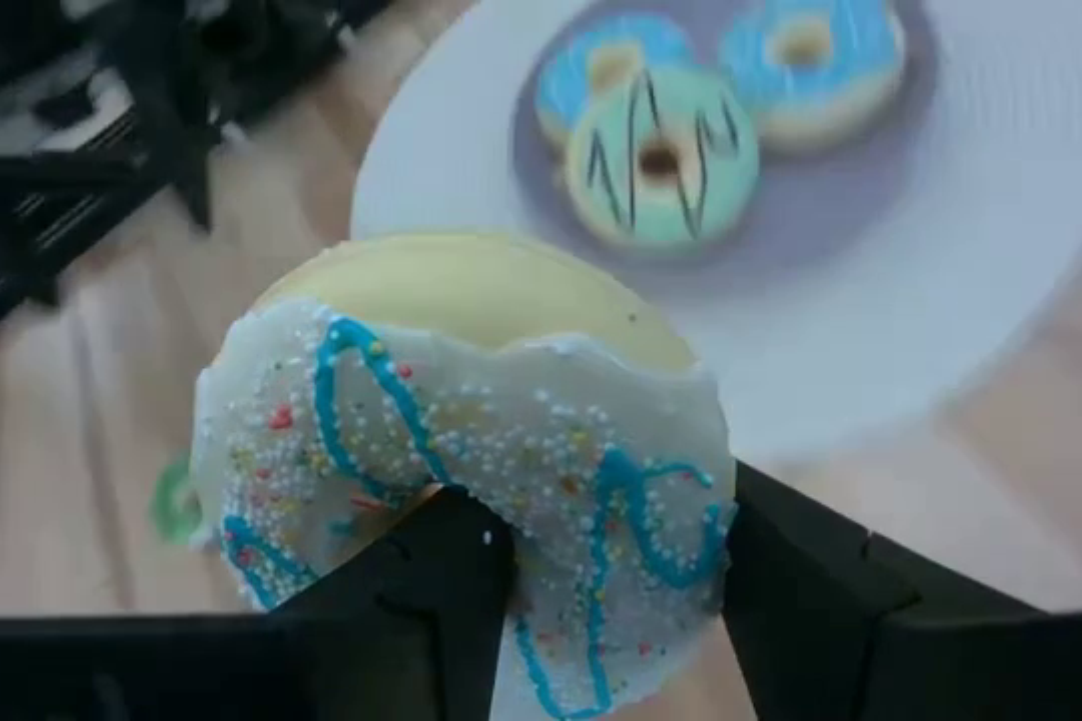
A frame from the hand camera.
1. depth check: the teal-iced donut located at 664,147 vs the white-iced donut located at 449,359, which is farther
The teal-iced donut.
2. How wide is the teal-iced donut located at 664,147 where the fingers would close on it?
86 mm.
